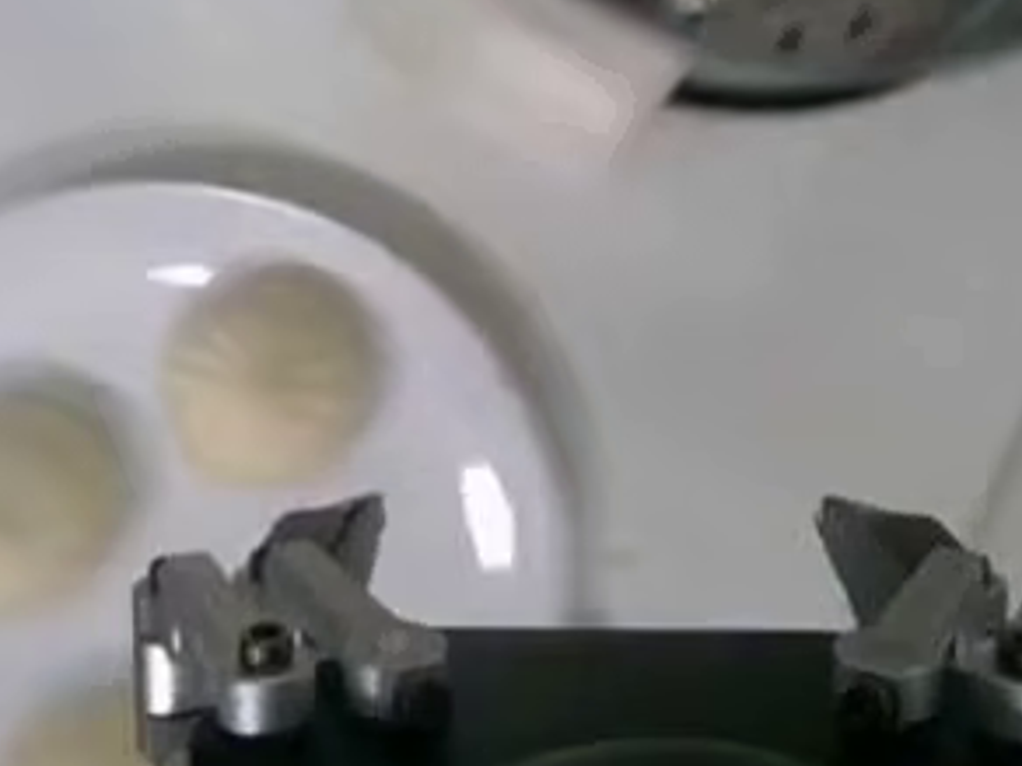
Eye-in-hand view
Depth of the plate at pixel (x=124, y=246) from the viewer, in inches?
Depth: 16.1 inches.
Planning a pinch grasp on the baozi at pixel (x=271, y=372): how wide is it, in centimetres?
Maybe 7.8 centimetres.
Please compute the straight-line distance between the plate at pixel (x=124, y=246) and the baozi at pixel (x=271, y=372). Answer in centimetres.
Around 6.9 centimetres.
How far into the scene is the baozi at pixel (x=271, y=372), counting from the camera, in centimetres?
I'd estimate 41.3 centimetres.
